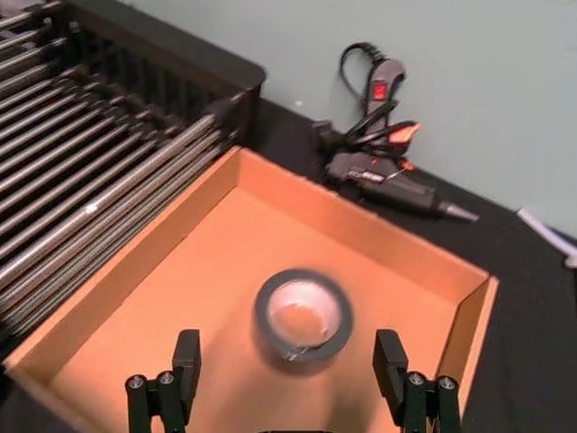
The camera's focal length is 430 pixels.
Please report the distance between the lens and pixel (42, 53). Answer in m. 0.367 m
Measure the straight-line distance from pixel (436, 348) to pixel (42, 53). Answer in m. 0.396 m
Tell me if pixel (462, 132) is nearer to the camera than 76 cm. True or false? true
